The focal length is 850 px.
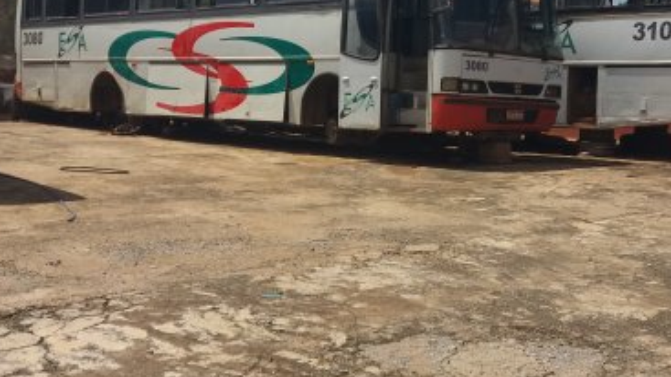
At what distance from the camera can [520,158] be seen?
42.4 ft

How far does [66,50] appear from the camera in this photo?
16.5m

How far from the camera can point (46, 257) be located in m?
5.25

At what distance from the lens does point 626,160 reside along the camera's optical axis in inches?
528

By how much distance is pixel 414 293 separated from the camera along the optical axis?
4.65 m

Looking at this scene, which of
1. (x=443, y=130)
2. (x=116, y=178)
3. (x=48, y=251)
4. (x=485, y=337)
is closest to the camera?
(x=485, y=337)

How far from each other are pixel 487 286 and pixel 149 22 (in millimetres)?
10945

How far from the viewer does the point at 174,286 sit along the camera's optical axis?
4.59 m

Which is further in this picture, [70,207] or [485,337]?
[70,207]

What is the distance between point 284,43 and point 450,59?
2.85 meters

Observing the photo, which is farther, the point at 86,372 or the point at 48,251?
the point at 48,251

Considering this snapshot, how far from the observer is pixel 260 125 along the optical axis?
13606mm

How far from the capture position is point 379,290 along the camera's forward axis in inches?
185

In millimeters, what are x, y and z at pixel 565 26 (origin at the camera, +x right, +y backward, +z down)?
(3558, -13195, -2495)

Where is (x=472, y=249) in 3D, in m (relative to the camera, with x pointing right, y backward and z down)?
(0.95, -5.88, 0.42)

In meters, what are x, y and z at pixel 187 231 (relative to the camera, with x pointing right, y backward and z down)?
(-1.07, -6.21, 0.31)

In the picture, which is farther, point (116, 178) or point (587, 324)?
point (116, 178)

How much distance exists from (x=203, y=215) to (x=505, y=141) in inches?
236

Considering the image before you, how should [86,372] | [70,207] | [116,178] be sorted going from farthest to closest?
[116,178] → [70,207] → [86,372]

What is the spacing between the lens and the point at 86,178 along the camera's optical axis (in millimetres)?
8996

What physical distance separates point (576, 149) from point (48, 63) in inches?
405

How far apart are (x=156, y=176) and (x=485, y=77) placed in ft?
14.2

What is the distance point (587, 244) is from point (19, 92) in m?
14.7
